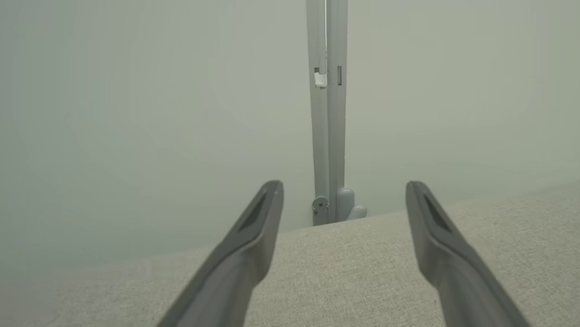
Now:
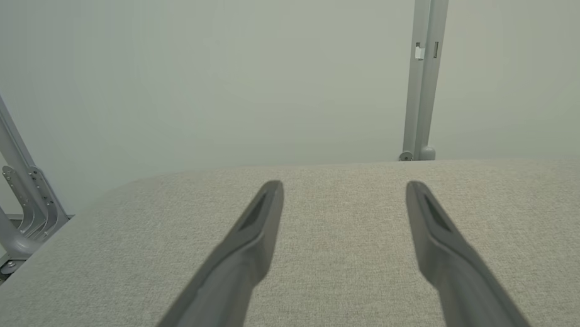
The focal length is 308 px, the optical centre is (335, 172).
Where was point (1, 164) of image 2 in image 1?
out of view
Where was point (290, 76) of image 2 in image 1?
[151, 117]
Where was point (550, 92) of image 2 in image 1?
[467, 116]
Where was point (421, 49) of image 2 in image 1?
[321, 75]
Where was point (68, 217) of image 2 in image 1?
out of view
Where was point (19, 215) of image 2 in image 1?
out of view
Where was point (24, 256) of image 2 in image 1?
out of view
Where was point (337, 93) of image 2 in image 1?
[221, 134]
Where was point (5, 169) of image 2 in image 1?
out of view
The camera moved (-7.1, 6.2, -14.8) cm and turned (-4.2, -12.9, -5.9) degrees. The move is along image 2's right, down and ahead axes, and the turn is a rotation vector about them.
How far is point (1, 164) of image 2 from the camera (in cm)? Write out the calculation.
Same point in image 1: out of view, so can't triangulate
Estimated depth ≈ 76.0 cm
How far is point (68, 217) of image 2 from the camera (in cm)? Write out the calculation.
Same point in image 1: out of view, so can't triangulate
Estimated depth ≈ 86.1 cm
